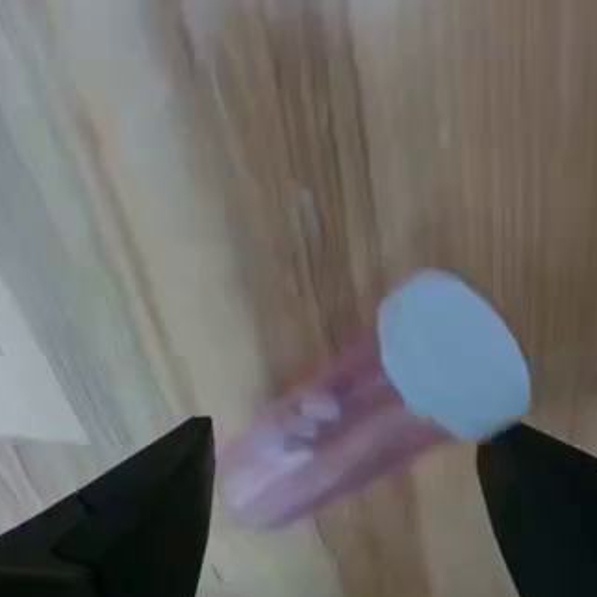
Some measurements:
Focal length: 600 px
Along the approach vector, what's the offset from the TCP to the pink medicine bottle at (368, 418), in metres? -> 0.013 m.
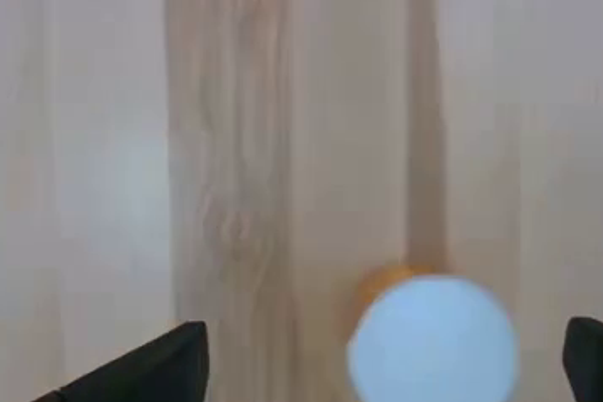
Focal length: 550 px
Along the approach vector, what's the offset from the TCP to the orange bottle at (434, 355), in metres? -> 0.032 m.
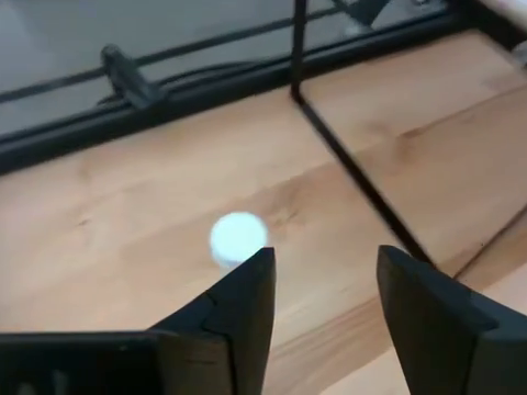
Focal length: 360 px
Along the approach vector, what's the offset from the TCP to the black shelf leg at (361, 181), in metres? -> 0.157 m.
